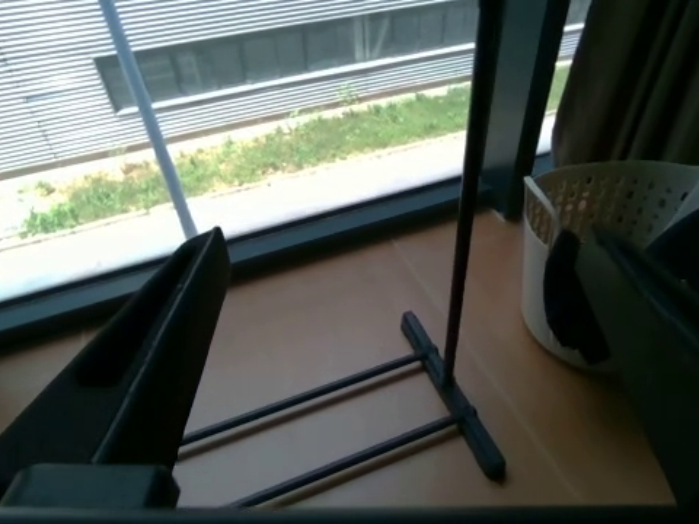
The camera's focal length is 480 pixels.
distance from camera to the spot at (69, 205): 1.21 m
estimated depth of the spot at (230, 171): 1.31 m
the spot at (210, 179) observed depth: 1.31 m
